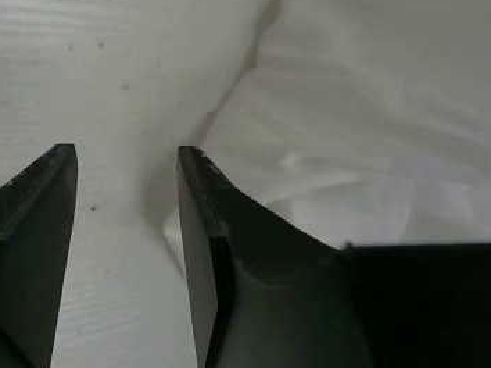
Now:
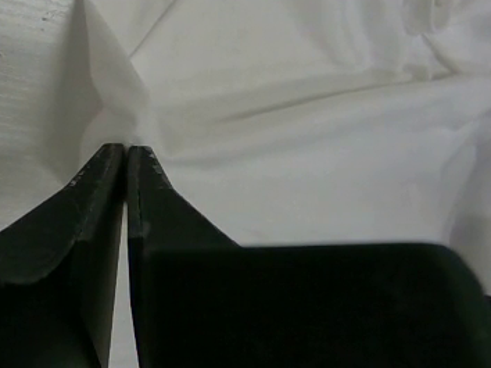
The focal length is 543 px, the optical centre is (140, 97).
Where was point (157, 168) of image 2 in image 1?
on the gripper
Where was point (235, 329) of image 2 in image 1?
on the gripper
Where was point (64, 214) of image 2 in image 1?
on the gripper
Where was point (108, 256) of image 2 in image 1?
on the gripper
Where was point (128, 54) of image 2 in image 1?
out of view
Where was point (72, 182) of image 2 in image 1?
on the gripper
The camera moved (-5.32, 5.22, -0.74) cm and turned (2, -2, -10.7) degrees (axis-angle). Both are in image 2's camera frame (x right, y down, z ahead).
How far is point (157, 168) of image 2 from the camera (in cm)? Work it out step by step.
In image 1: it moves with the camera, so can't triangulate
Depth by eye ≈ 12.2 cm
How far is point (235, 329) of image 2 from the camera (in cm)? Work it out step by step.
In image 1: it moves with the camera, so can't triangulate
Depth by eye ≈ 3.1 cm
